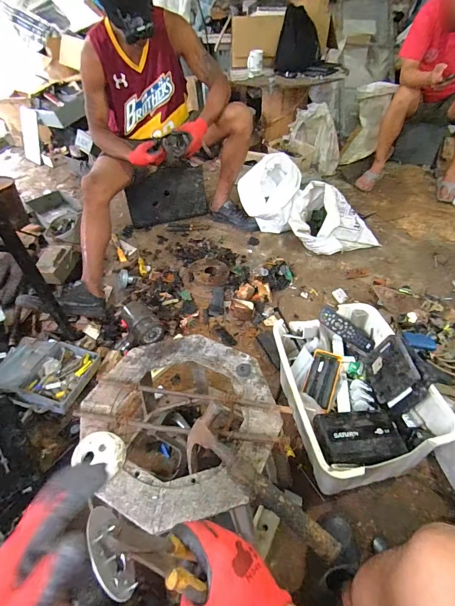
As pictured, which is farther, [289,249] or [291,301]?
[289,249]

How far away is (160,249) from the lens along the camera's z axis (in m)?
1.577

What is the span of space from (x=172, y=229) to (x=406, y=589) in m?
1.564

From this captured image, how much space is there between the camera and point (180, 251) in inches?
60.98

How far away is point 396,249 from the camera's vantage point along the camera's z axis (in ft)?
4.964

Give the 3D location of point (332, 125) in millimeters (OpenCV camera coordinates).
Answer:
(598, -1012, 1871)

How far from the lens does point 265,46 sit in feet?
6.349

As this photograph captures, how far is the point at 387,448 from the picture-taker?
70.9cm

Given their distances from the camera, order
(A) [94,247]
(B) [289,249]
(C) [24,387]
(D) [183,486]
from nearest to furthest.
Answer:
(D) [183,486], (C) [24,387], (A) [94,247], (B) [289,249]

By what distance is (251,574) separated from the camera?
13.21 inches

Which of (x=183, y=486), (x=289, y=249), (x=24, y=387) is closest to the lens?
(x=183, y=486)

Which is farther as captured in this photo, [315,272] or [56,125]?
[56,125]

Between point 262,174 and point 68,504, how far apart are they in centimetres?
150.2

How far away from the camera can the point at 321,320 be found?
98.3 centimetres

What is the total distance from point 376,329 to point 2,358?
1231 millimetres

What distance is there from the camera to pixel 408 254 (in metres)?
1.481

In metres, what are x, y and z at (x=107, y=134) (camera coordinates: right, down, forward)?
(-0.526, -0.741, 1.438)

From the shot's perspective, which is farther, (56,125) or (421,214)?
(56,125)

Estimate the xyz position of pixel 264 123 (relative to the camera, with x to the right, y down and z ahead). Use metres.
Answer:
(0.242, -1.165, 2.121)

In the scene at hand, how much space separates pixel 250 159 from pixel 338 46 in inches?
37.08

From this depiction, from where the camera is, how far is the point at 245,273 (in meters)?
1.396

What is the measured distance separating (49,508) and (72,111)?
2.626 metres

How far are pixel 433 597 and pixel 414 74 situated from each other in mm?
1880
